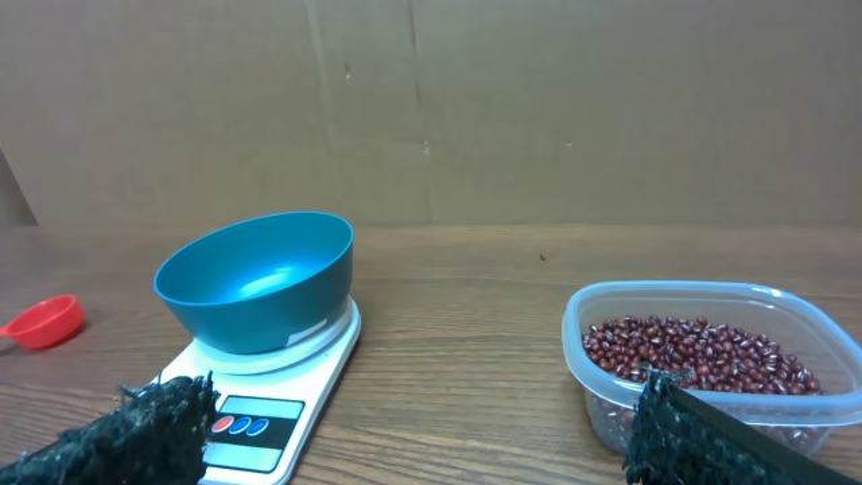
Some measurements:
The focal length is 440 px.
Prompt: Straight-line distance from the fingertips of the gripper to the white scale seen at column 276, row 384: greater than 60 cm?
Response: no

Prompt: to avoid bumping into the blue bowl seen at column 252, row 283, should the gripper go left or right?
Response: right

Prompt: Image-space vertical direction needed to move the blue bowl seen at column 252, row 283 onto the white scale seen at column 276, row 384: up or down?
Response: down

